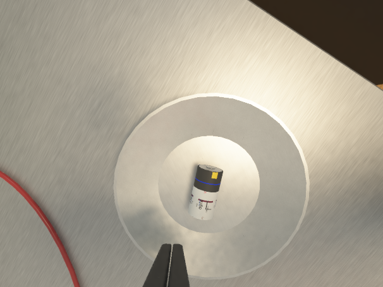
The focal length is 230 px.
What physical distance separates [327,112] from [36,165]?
315mm

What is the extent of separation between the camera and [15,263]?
0.263 meters

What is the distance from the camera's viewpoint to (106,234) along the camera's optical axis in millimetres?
255

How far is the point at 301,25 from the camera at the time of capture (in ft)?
2.674

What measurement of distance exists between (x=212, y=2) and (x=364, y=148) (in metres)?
0.210

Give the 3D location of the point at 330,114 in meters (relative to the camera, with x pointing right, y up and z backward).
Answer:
(0.140, 0.029, -0.233)

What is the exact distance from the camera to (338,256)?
0.827ft

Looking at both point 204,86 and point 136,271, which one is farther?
point 136,271

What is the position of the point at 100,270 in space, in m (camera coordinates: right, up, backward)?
(-0.108, -0.152, -0.261)

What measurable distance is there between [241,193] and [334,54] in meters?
0.865

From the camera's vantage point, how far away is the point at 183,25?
22.5cm

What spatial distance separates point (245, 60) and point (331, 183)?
15.7 cm

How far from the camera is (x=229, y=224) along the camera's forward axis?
246mm

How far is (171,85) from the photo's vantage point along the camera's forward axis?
0.233 metres

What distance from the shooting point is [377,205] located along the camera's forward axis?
0.799ft

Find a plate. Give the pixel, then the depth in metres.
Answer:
(246, 190), 0.241 metres

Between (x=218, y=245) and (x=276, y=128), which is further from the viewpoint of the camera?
(x=218, y=245)

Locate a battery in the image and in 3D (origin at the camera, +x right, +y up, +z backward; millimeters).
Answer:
(204, 191), at (13, -47, -215)
